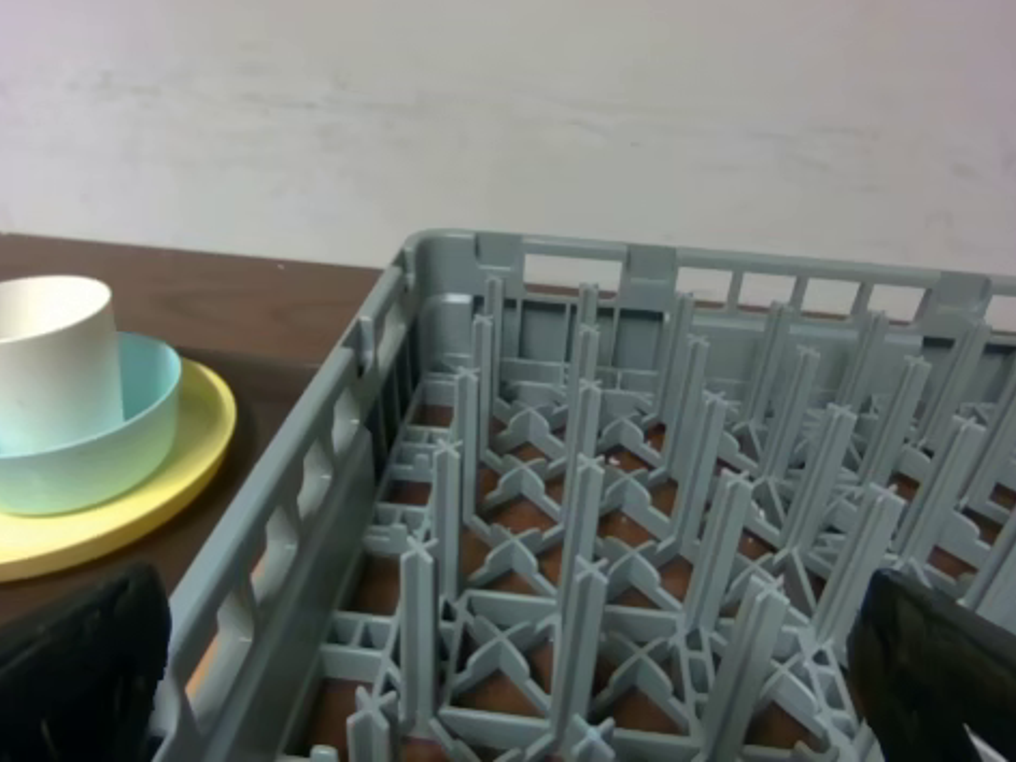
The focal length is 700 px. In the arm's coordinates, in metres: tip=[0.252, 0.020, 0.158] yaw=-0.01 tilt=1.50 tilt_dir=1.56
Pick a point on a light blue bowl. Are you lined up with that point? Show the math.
Light blue bowl: pixel (67, 478)
Going straight down, the gripper lands: below the picture
Gap right in the picture ≈ -0.200 m
Gap up in the picture ≈ 0.187 m
Picture right, in the arm's axes = (cos(yaw), sin(yaw)) = (cos(-0.01), sin(-0.01)) = (1.000, -0.010)
Picture up, in the arm's axes = (-sin(yaw), cos(yaw)) = (0.010, 1.000)
Move = gap right × picture right + gap up × picture up = -0.200 × (1.000, -0.010) + 0.187 × (0.010, 1.000) = (-0.198, 0.189) m
New position = tip + move = (0.252, 0.020) + (-0.198, 0.189) = (0.054, 0.209) m
Length of the move = √((-0.198)² + 0.189²) = 0.274 m
Lined up (within 0.02 m)? 0.274 ≥ 0.02, so no
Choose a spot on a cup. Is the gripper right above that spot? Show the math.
Cup: pixel (48, 356)
Going straight down, the gripper lands: below the picture
Gap right in the picture ≈ -0.204 m
Gap up in the picture ≈ 0.207 m
Picture right, in the arm's axes = (cos(yaw), sin(yaw)) = (cos(-0.01), sin(-0.01)) = (1.000, -0.010)
Picture up, in the arm's axes = (-sin(yaw), cos(yaw)) = (0.010, 1.000)
Move = gap right × picture right + gap up × picture up = -0.204 × (1.000, -0.010) + 0.207 × (0.010, 1.000) = (-0.202, 0.209) m
New position = tip + move = (0.252, 0.020) + (-0.202, 0.209) = (0.050, 0.229) m
Length of the move = √((-0.202)² + 0.209²) = 0.291 m
Lined up (within 0.02 m)? 0.291 ≥ 0.02, so no
